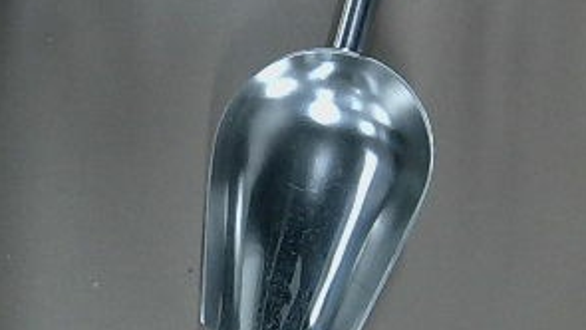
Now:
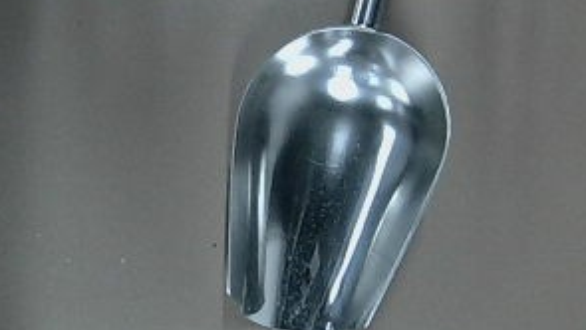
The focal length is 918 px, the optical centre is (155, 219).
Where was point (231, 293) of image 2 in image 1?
[205, 321]
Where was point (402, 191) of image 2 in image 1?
[383, 219]
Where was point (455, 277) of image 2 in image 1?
[438, 308]
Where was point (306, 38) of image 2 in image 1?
[288, 60]
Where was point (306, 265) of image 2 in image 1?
[284, 293]
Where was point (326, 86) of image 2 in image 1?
[307, 109]
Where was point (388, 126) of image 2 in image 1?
[370, 151]
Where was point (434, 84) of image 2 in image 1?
[417, 110]
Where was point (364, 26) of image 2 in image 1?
[347, 50]
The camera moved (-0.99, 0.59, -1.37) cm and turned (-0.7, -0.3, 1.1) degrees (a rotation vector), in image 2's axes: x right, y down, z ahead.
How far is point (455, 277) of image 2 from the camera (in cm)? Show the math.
Match in image 1: (438, 308)
Lens distortion: small
Without the rotation = (438, 308) rotated by (0.7, 0.3, -1.1) degrees = (445, 291)
Shift in y = 291 - 277 = 14 px
Pixels from centre = 291 - 219 = 72 px
Depth = (focal length * move down - pixels from centre * move ahead) / shift = (918 * 0.59 - 72 * (-1.37)) / 14 = (541.62 - (-98.64)) / 14 = 640.26 / 14 = 45.7 cm
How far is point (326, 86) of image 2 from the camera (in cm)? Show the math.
Match in image 1: (307, 109)
Lens distortion: small
Without the rotation = (307, 109) rotated by (0.7, 0.3, -1.1) degrees = (310, 95)
Shift in x = 310 - 326 = -16 px
Pixels from centre = 310 - 155 = 155 px
Depth = (focal length * move right - pixels from centre * move ahead) / shift = (918 * (-0.99) - 155 * (-1.37)) / (-16) = (-908.82 - (-212.35)) / (-16) = -696.47 / (-16) = 43.5 cm
